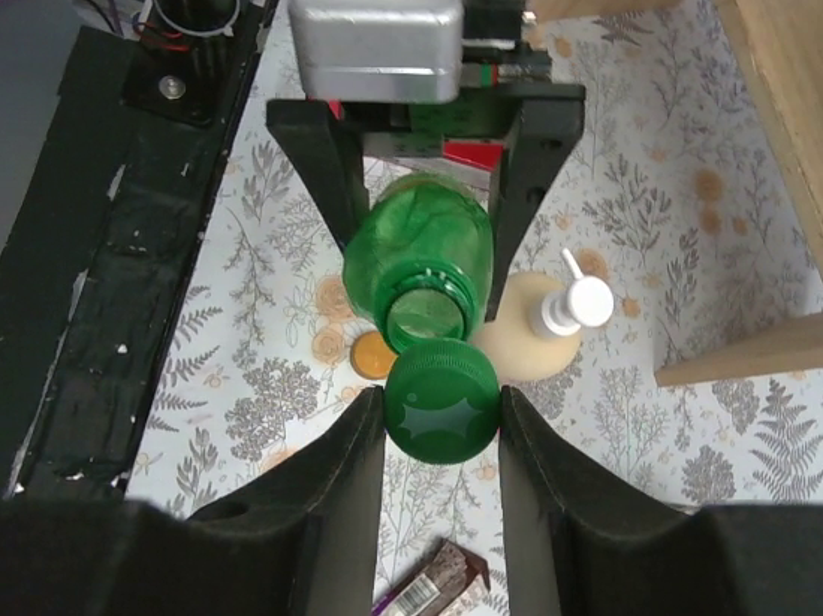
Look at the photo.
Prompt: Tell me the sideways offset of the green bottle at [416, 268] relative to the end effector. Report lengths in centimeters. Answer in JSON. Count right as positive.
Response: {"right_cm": -0.8}

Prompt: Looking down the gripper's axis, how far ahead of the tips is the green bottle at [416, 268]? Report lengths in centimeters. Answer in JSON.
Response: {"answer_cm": 4.2}

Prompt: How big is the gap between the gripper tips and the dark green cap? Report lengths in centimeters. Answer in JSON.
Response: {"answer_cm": 1.5}

